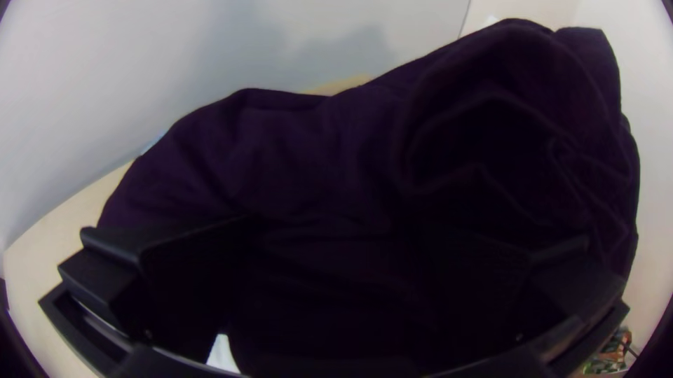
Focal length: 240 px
### Check: the point at (346, 17) nearer than 50 cm to camera? Answer yes or no.
yes

### closer one? the point at (273, 81) / the point at (142, 66)
Tell me briefly.
That's the point at (142, 66).

### How much depth separates the point at (162, 100) from the point at (312, 54)? Tell me briefly.
Looks like 7.8 cm.

### Camera-to-point at (268, 83) range? Tell me briefly.
34.1 cm from the camera.

### i need the depth for the point at (226, 87)
Tell me briefly.
About 30.6 cm from the camera.

